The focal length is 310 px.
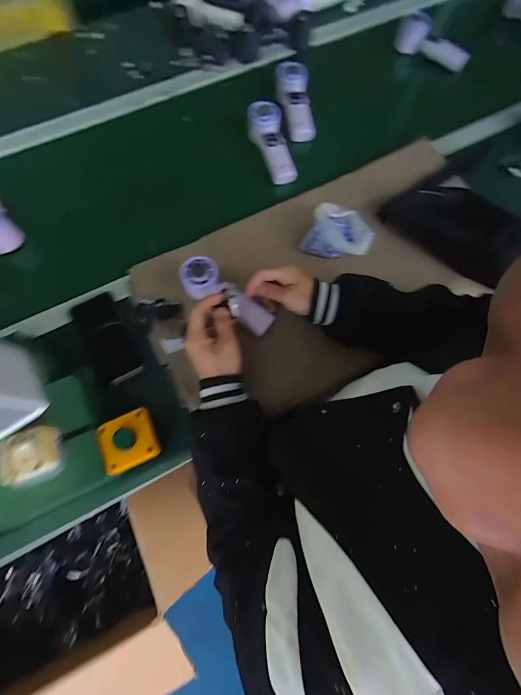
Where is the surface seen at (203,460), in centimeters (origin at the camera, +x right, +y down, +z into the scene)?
(-7.1, 14.1, 38.7)

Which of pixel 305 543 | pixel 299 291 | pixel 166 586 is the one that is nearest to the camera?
pixel 305 543

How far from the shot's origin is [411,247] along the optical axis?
1.834ft

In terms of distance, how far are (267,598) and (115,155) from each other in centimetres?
75.9

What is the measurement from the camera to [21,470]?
383 mm

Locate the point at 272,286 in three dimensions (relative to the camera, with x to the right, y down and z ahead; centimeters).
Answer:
(1.8, -9.2, 47.1)

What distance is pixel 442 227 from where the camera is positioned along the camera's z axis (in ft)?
1.78

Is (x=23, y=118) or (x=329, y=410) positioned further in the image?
(x=23, y=118)

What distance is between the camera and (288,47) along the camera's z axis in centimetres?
74.9

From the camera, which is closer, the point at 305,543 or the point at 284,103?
the point at 305,543

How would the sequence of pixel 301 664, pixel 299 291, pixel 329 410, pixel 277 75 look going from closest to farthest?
pixel 301 664
pixel 329 410
pixel 299 291
pixel 277 75

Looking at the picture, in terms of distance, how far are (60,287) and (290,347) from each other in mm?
581

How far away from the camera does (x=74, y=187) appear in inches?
25.61

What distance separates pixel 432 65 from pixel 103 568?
1.46 m

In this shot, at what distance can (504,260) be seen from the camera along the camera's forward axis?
1.884 ft

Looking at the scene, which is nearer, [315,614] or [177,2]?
[315,614]

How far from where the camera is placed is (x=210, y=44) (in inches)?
27.60

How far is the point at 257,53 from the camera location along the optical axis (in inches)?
28.51

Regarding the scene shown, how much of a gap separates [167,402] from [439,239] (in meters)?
0.55

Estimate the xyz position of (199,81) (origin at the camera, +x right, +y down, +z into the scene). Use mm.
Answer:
(-132, -580, 679)

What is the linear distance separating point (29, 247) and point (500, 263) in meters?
0.94

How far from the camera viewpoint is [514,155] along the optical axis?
0.67 metres

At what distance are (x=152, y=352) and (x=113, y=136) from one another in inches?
17.26
